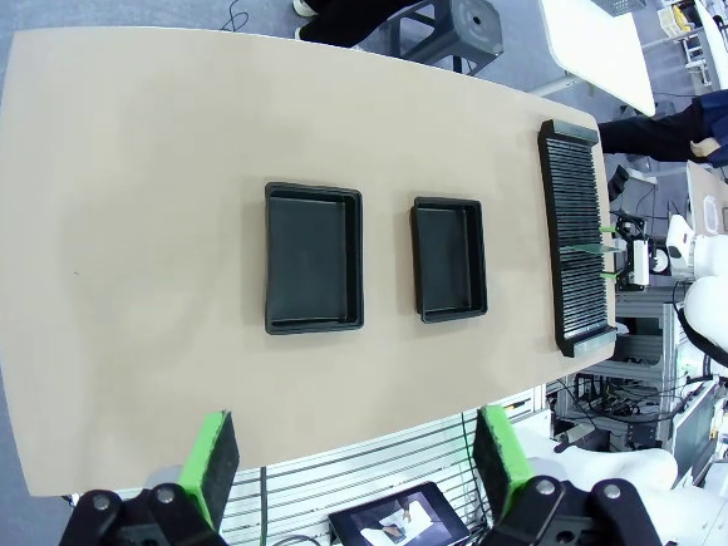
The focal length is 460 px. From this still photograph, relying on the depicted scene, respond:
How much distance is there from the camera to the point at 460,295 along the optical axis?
738mm

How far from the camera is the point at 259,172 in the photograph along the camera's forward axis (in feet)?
1.875

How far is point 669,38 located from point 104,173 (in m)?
5.051

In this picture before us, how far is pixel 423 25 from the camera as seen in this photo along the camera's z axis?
71.45 inches

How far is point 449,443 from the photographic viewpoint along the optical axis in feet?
2.947

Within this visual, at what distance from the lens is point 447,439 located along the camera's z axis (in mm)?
896

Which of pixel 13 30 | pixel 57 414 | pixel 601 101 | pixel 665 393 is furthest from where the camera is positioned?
pixel 601 101

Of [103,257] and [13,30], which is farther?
[13,30]

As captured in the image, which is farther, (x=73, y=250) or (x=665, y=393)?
(x=665, y=393)

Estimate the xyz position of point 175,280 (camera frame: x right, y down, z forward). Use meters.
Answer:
(-0.229, 0.009, 0.516)

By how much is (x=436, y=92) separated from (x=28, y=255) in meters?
0.662

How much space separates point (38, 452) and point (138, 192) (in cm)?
34.8

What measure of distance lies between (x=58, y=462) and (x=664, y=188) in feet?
13.957

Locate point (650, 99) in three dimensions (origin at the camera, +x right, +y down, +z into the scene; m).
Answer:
(0.957, -0.579, 1.215)

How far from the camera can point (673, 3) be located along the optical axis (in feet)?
11.272

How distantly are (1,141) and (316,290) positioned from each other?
1.521 feet

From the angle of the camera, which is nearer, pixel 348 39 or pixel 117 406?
pixel 117 406

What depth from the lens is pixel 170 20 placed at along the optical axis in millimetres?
1288

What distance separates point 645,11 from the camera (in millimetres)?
3340

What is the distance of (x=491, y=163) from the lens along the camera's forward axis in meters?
0.785

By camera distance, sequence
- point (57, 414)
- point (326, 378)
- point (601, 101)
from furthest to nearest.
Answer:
point (601, 101) → point (326, 378) → point (57, 414)

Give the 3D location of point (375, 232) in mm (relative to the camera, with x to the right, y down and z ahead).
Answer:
(18, -59, 659)

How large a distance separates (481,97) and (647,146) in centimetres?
178.0
